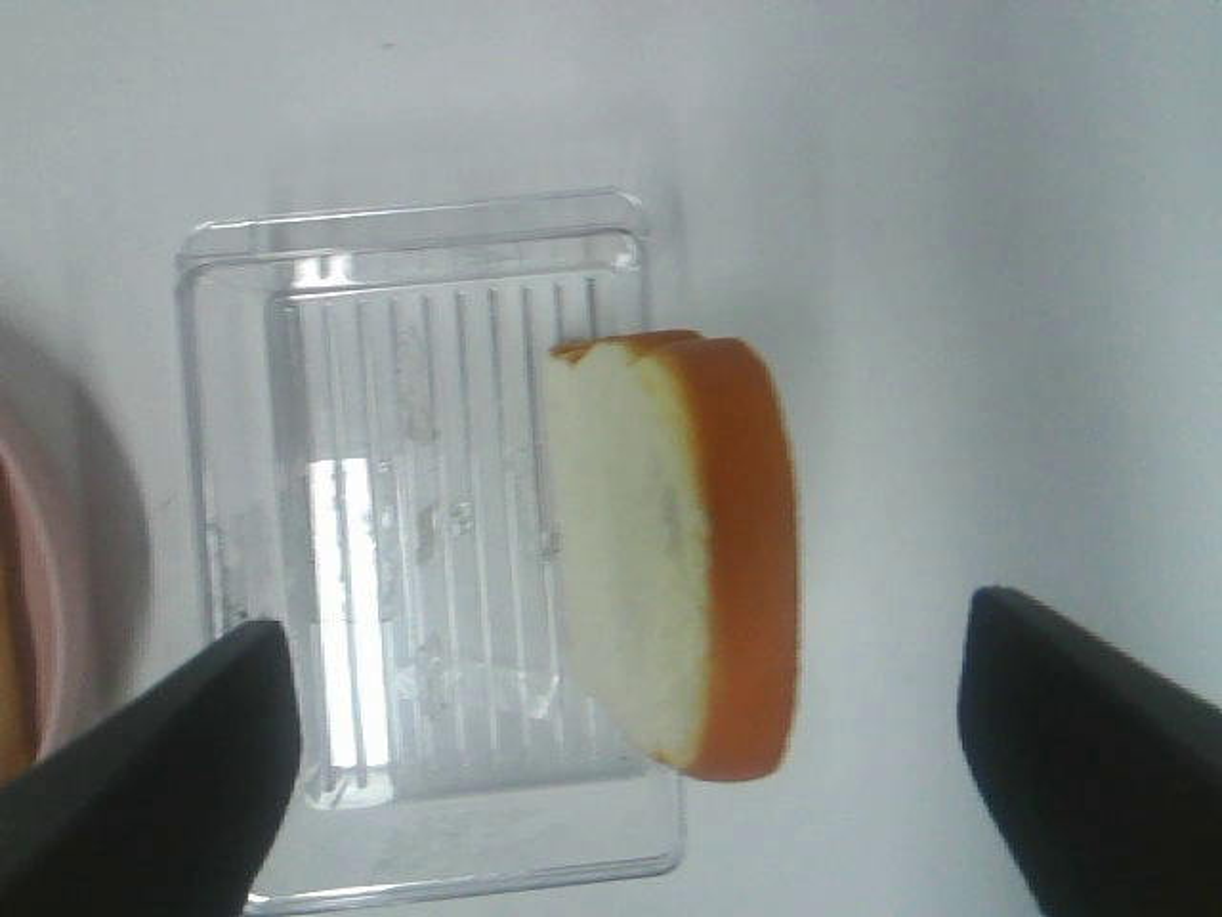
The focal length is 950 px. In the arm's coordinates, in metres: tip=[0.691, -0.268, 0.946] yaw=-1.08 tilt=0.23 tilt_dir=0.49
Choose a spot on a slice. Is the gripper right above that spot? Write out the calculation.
Slice: pixel (669, 449)
Going straight down, the gripper lands at: (599, 482)
Offset right in the image ~ 0.014 m
Offset up in the image ~ 0.015 m
Image right, in the arm's axes = (cos(yaw), sin(yaw)) = (cos(-1.08), sin(-1.08)) = (0.471, -0.882)
Image up, in the arm's axes = (-sin(yaw), cos(yaw)) = (0.882, 0.471)
Move = offset right * image right + offset up * image up = 0.014 * (0.471, -0.882) + 0.015 * (0.882, 0.471) = (0.020, -0.005) m
Target = tip + move = (0.691, -0.268) + (0.020, -0.005) = (0.711, -0.273) m
Distance to move = sqrt(0.020**2 + (-0.005)**2) = 0.021 m
Lined up (within 0.02 m)? 0.021 >= 0.02, so no
